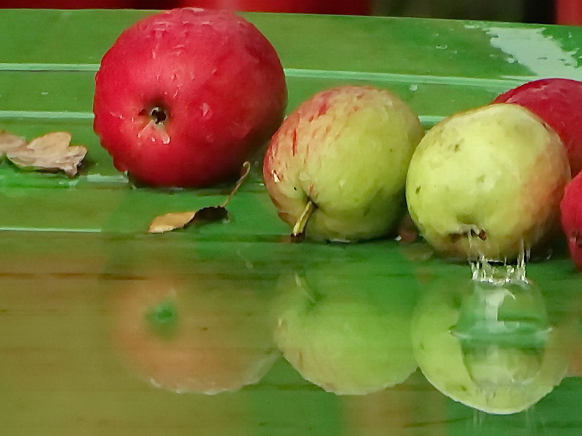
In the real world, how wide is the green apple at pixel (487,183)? Around 4.9 cm.
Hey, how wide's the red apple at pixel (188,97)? Around 6.4 cm.
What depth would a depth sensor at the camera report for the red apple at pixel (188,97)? Around 54.1 cm.
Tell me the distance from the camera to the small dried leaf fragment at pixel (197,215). Around 50.3 cm.
